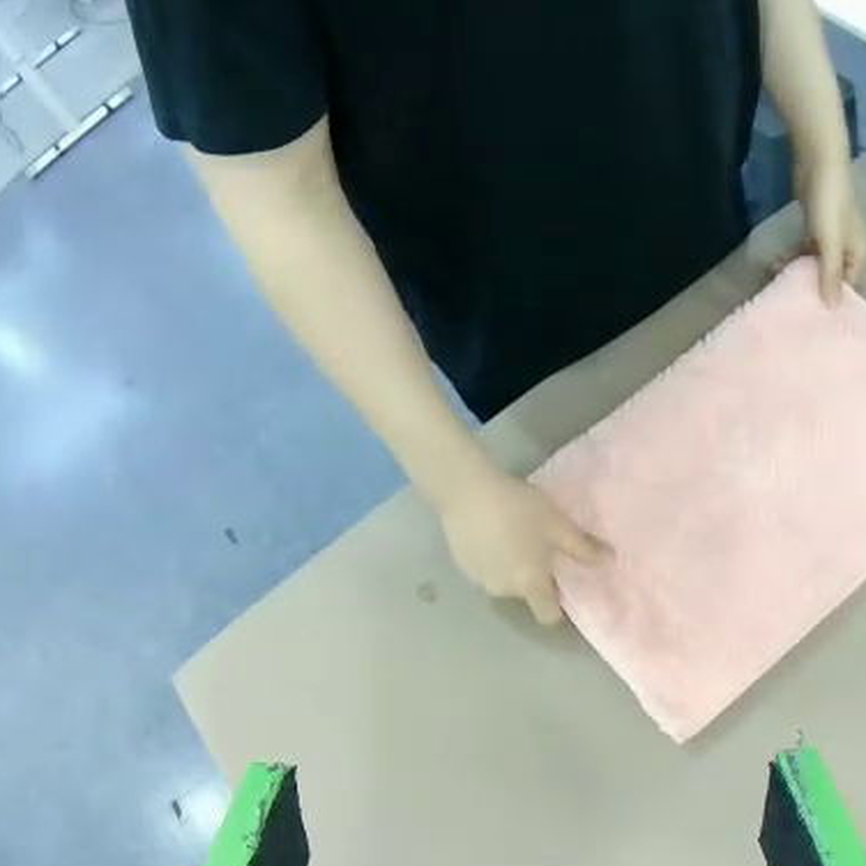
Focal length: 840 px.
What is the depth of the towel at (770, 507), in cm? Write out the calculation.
True span: about 26.1 cm
Edges: (656, 381), (850, 594)
Span in pixels = sqrt((850 - 656)^2 + (594 - 381)^2) = 288 px
Distance = focal length * true span / span in pixels = 840 * 26.1 / 288 = 76.1 cm
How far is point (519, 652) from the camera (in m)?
0.710
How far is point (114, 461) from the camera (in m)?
1.964
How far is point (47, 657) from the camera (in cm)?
181.4
